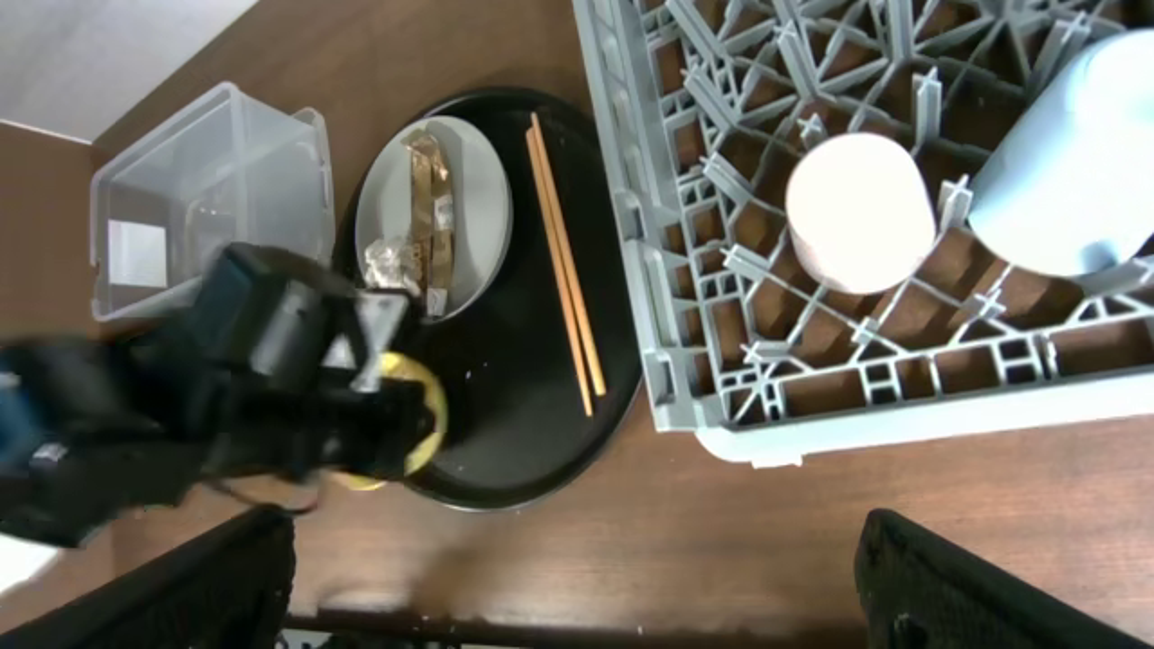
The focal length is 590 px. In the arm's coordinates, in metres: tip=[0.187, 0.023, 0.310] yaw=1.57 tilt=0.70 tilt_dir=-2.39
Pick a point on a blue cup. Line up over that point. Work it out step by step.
Blue cup: at (1082, 154)
Where the gripper would land: (825, 408)
Error right in the picture ~ 0.112 m
Error up in the picture ~ 0.115 m
Picture right, in the arm's axes = (cos(yaw), sin(yaw)) = (cos(1.57), sin(1.57)) = (0.001, 1.000)
Picture up, in the arm's axes = (-sin(yaw), cos(yaw)) = (-1.000, 0.001)
Move = error right * picture right + error up * picture up = 0.112 * (0.001, 1.000) + 0.115 * (-1.000, 0.001) = (-0.115, 0.112) m
Target = tip + move = (0.187, 0.023) + (-0.115, 0.112) = (0.072, 0.135) m
Length of the move = sqrt((-0.115)**2 + 0.112**2) = 0.161 m
Already lined up (within 0.02 m)? 0.161 >= 0.02, so no
